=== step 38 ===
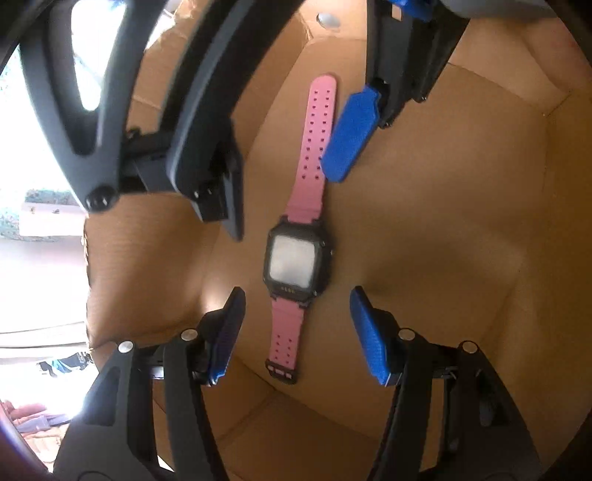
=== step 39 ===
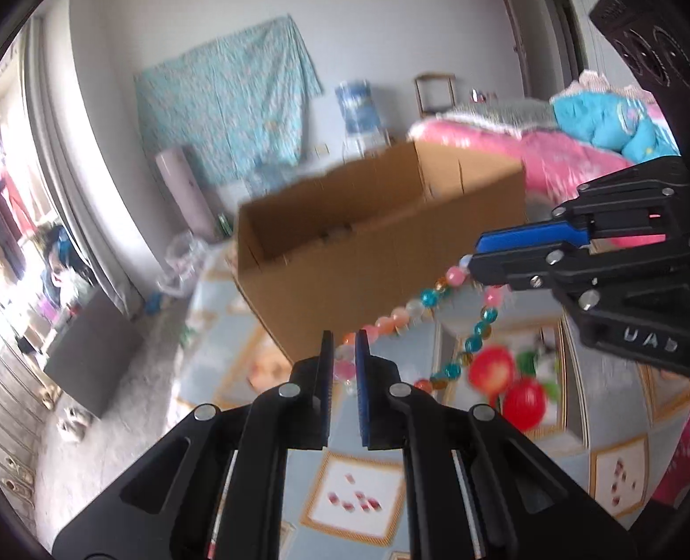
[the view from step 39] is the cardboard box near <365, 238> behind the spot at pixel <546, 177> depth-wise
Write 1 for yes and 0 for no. 0
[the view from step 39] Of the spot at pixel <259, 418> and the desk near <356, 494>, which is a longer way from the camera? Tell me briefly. The desk near <356, 494>, by depth.
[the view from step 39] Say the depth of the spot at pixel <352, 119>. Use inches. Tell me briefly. Maybe 67 inches.
